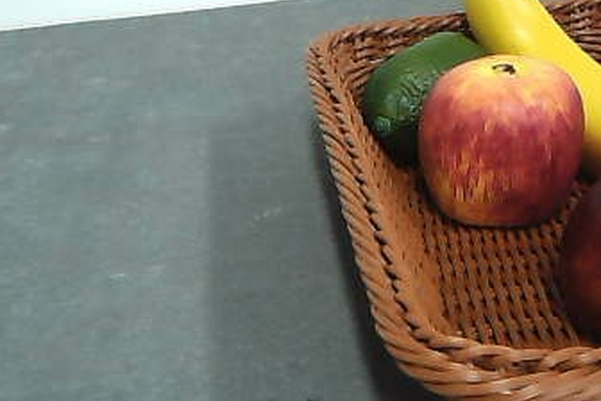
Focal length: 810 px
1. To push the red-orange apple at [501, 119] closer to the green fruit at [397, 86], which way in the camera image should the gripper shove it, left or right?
left
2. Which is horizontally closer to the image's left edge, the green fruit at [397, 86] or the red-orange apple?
the green fruit
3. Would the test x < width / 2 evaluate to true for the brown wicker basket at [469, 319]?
no
